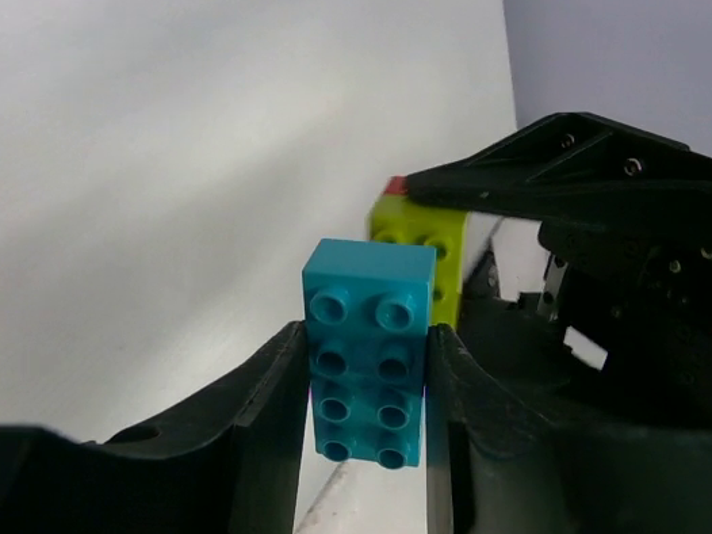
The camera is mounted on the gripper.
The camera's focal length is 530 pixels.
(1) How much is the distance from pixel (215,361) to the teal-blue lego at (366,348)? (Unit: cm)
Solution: 24.7 centimeters
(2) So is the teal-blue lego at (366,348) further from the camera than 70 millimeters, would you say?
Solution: yep
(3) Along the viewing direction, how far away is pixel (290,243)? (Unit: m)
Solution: 0.406 meters
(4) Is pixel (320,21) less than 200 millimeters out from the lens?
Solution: nope
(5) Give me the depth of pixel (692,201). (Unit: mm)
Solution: 150 millimeters
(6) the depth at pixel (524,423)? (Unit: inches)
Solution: 3.1 inches
